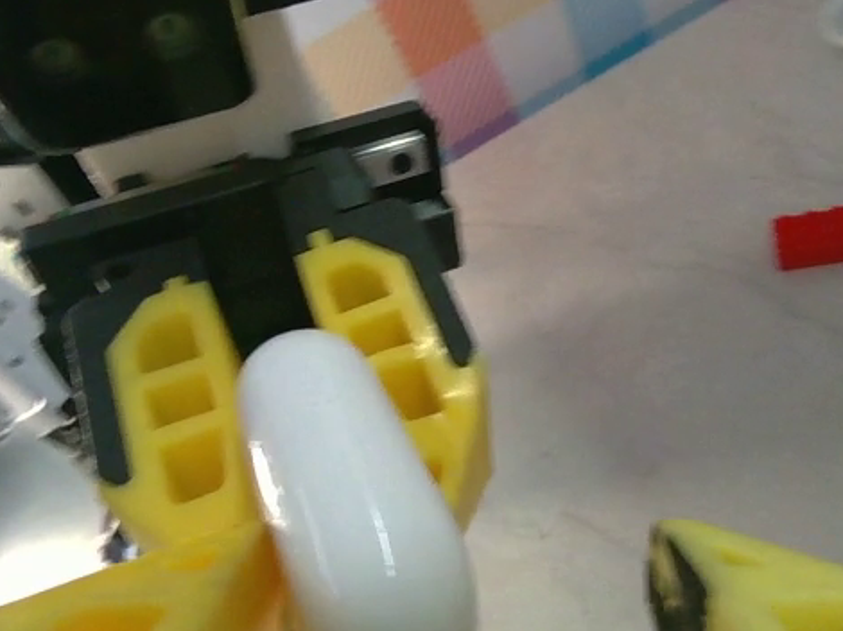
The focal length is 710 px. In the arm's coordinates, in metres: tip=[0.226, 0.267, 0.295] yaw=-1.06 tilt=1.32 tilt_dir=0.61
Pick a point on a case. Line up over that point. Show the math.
Case: at (357, 526)
Where the gripper would land: (465, 558)
Error right in the picture: about -0.006 m
Error up in the picture: about -0.003 m
Picture right, in the arm's axes = (cos(yaw), sin(yaw)) = (cos(-1.06), sin(-1.06)) = (0.489, -0.872)
Picture up, in the arm's axes = (-sin(yaw), cos(yaw)) = (0.872, 0.489)
Move = error right * picture right + error up * picture up = -0.006 * (0.489, -0.872) + (-0.003) * (0.872, 0.489) = (-0.006, 0.004) m
New position = tip + move = (0.226, 0.267) + (-0.006, 0.004) = (0.220, 0.271) m
Length of the move = sqrt((-0.006)^2 + 0.004^2) = 0.007 m
Lined up already (within 0.02 m)? 0.007 < 0.02, so yes
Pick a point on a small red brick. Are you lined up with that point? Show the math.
Small red brick: at (831, 235)
Where the gripper would land: (465, 558)
Error right in the picture: about 0.151 m
Error up in the picture: about 0.307 m
Picture right, in the arm's axes = (cos(yaw), sin(yaw)) = (cos(-1.06), sin(-1.06)) = (0.489, -0.872)
Picture up, in the arm's axes = (-sin(yaw), cos(yaw)) = (0.872, 0.489)
Move = error right * picture right + error up * picture up = 0.151 * (0.489, -0.872) + 0.307 * (0.872, 0.489) = (0.342, 0.018) m
New position = tip + move = (0.226, 0.267) + (0.342, 0.018) = (0.568, 0.285) m
Length of the move = sqrt(0.342^2 + 0.018^2) = 0.342 m
Lined up (within 0.02 m)? 0.342 >= 0.02, so no
